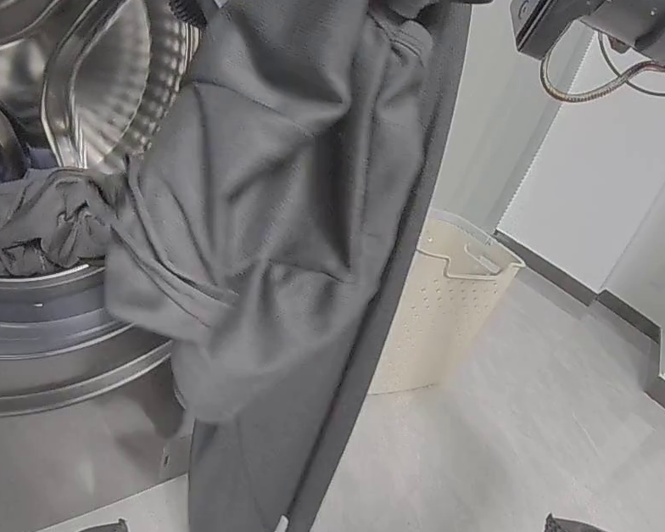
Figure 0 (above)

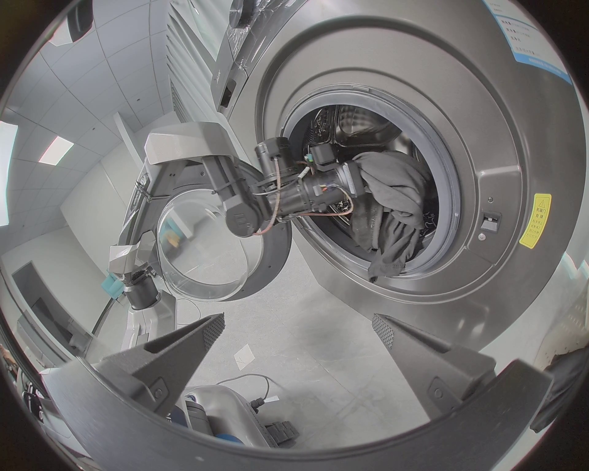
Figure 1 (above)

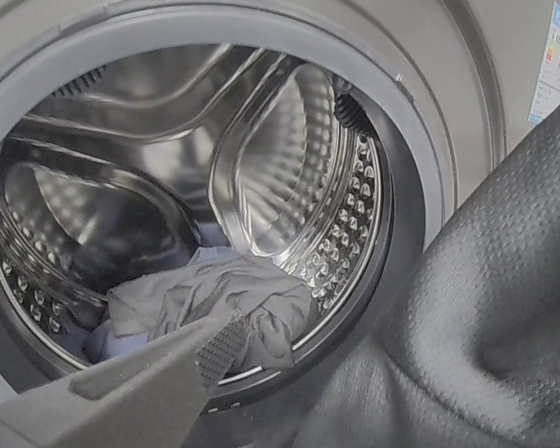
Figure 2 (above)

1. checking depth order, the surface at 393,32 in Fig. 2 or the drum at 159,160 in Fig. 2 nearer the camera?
The surface at 393,32 in Fig. 2 sits closer.
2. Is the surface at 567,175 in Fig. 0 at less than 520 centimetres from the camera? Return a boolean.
True
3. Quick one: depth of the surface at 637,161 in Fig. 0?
The depth is 202.6 centimetres.
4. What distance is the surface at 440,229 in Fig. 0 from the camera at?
That's 111.4 centimetres.
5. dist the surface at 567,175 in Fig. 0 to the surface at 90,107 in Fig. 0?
Straight line: 238.8 centimetres.
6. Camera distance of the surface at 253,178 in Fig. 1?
35.4 centimetres from the camera.
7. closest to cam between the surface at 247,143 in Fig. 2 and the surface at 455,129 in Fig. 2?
That's the surface at 455,129 in Fig. 2.
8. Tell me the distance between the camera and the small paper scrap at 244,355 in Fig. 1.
It's about 56.6 centimetres away.
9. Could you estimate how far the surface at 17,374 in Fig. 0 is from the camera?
Estimated at 30.9 centimetres.
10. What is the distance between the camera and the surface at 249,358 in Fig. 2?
About 33.3 centimetres from the camera.
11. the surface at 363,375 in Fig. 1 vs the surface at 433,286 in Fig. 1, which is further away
The surface at 363,375 in Fig. 1 is farther.
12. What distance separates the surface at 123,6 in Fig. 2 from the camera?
12.4 centimetres, roughly.
